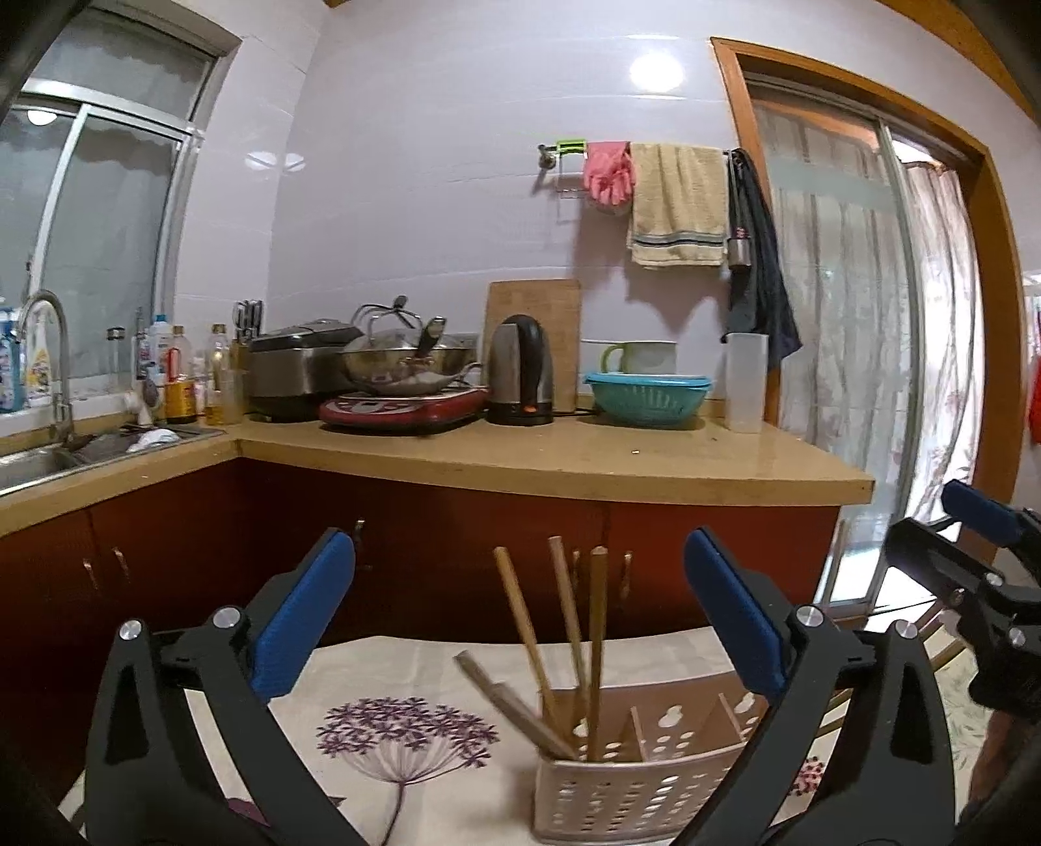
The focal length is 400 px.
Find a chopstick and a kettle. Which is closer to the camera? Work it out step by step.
Chopstick: pixel (551, 715), depth ≈ 19.1 cm
Kettle: pixel (518, 351), depth ≈ 81.3 cm
Compare the depths: 19.1 < 81.3
Answer: chopstick
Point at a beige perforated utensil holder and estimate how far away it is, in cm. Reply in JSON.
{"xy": [674, 738], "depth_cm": 20.8}
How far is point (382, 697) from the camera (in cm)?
33.2
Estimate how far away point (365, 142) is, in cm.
112.5
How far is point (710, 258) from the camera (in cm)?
87.9
